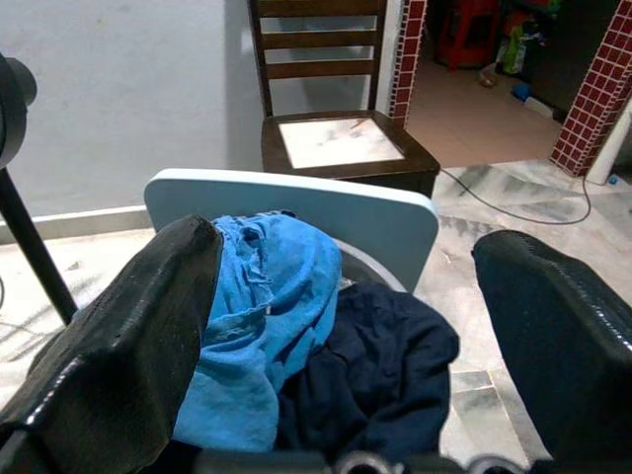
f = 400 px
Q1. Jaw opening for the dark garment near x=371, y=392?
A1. approximately 12.0 centimetres

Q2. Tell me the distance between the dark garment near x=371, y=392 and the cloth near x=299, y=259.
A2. approximately 13.7 centimetres

